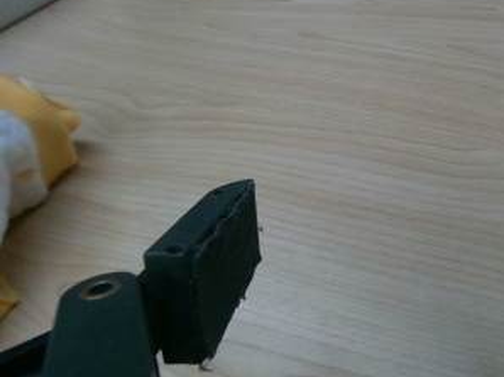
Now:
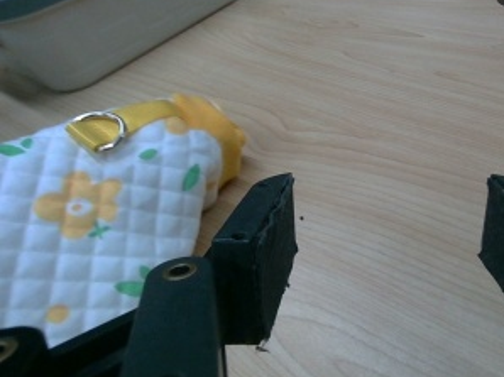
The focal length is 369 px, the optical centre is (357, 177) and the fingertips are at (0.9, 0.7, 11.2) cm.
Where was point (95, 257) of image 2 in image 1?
out of view
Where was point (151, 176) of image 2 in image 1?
out of view
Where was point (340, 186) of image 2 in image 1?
[194, 158]
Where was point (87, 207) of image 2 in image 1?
out of view
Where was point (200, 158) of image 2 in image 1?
[1, 142]
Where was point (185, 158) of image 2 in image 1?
out of view
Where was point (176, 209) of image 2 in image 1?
out of view
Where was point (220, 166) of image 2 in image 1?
[34, 151]
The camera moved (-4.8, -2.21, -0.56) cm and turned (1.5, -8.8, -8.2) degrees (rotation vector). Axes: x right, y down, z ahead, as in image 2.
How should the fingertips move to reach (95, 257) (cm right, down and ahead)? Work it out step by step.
Match in image 1: out of view, so can't triangulate
Depth by eye ≈ 15.3 cm
Right of the camera ≈ -11.0 cm
Down from the camera ≈ 3.4 cm
Offset = (right, down, depth) − fingertips = (-11.0, 3.4, 15.3) − (0.9, 0.7, 11.2) = (-11.9, 2.7, 4.1) cm
Between the fingers? no
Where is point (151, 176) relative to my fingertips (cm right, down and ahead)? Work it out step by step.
Match in image 1: out of view, so can't triangulate
Depth by eye ≈ 17.1 cm
Right of the camera = (x − centre x) × depth ÷ focal length = (151 − 357) × 17.1 ÷ 369 = -9.5 cm
Down from the camera = (y − centre y) × depth ÷ focal length = (176 − 177) × 17.1 ÷ 369 = 0.0 cm
Offset = (right, down, depth) − fingertips = (-9.5, 0.0, 17.1) − (0.9, 0.7, 11.2) = (-10.4, -0.7, 5.9) cm
Between the fingers? no
